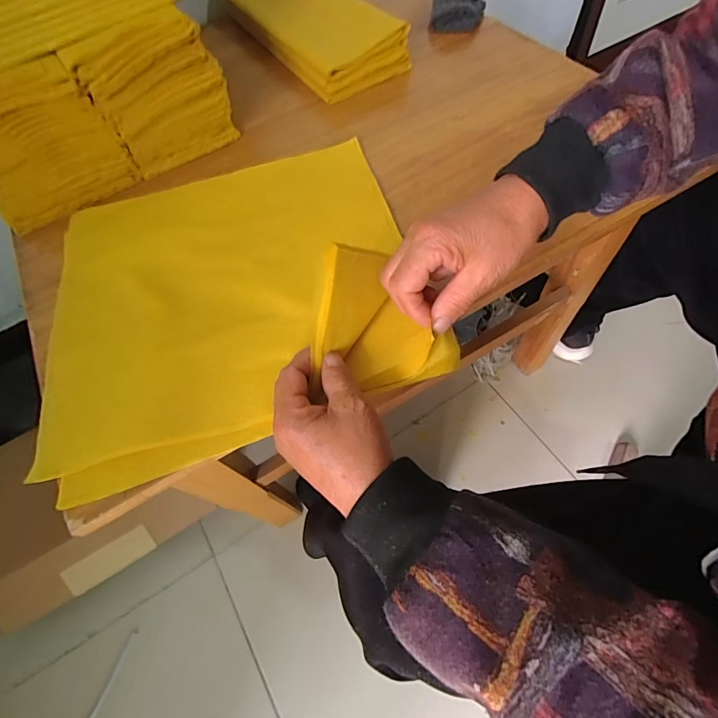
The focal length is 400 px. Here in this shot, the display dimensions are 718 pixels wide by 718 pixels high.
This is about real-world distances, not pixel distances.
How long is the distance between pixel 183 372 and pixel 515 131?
43.2cm

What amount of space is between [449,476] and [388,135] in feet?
1.811

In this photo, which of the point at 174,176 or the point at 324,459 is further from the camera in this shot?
the point at 174,176

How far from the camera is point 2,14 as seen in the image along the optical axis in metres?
0.344

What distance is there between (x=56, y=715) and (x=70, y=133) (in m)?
0.813

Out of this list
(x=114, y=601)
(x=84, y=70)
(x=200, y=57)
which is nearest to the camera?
(x=84, y=70)

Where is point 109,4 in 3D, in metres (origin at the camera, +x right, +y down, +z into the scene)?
(-0.232, -0.331, 0.373)

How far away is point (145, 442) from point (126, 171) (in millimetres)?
321

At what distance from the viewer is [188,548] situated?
0.706 metres

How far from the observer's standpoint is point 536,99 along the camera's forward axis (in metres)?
0.465

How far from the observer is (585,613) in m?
0.190

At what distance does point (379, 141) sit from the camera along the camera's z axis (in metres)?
0.451

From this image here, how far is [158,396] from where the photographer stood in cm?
30.5

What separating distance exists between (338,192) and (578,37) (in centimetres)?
121.3

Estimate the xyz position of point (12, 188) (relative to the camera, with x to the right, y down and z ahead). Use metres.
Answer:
(-0.343, -0.169, 0.396)

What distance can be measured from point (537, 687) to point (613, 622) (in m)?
0.045

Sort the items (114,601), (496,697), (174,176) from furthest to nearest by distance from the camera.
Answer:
(114,601) → (174,176) → (496,697)

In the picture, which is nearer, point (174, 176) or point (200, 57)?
point (200, 57)

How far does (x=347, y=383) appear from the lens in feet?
0.892

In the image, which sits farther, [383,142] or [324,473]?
[383,142]

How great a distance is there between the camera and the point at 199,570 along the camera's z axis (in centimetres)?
69.1

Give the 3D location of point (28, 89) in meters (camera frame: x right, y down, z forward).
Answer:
(-0.287, -0.234, 0.347)

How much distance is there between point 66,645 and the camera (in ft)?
2.160
